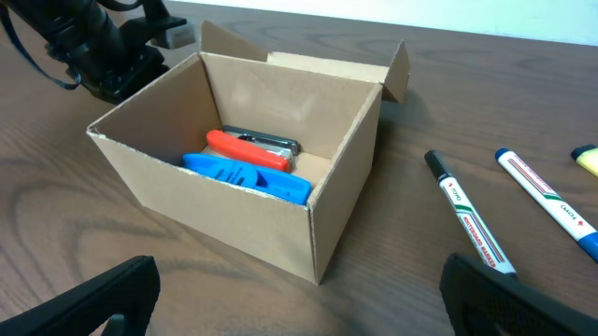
In what sideways direction, relative to this photo, does the yellow highlighter located at column 584, row 154 have to be moved to line up with the gripper? Return JSON.

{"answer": "left"}

Left or right: which way does the yellow highlighter located at column 584, row 154 travel to reach the box located at column 304, row 98 in this shot? Return JSON.

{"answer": "left"}

Moving the box located at column 304, row 98 toward the yellow highlighter located at column 584, row 154: up or down, as seen in the picture? Return JSON.

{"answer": "down"}

